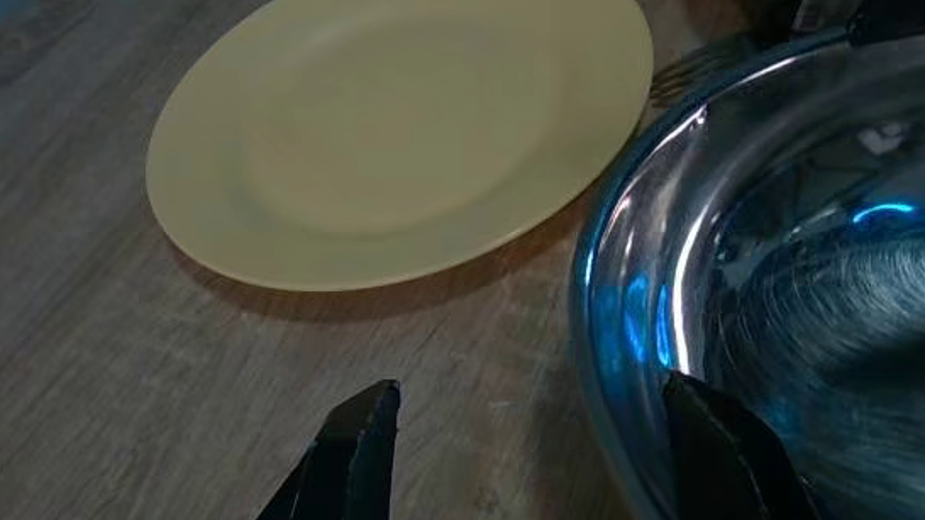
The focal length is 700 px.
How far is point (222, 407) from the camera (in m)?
0.23
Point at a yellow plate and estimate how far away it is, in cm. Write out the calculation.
Position in the image: (424, 100)
Opposite edges: (150, 199), (648, 33)
Size in the image = sqrt((648 - 150)**2 + (199 - 33)**2) = 525 px
True size ~ 20.9 cm
Distance from the camera = focal length * true size / size in the image = 700 * 20.9 / 525 = 27.9 cm
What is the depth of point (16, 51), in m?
0.41
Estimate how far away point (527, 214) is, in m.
0.23
